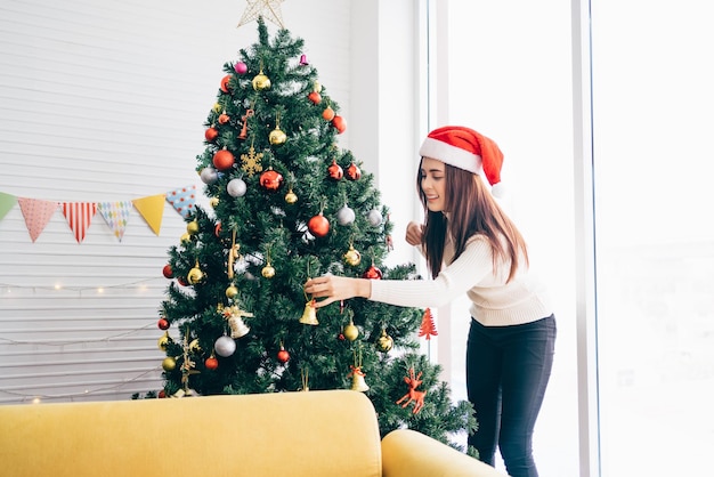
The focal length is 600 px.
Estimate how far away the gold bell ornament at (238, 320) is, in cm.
173.4
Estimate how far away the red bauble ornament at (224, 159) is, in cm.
188.9
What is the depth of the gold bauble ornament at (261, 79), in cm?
191.8
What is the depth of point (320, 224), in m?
1.840
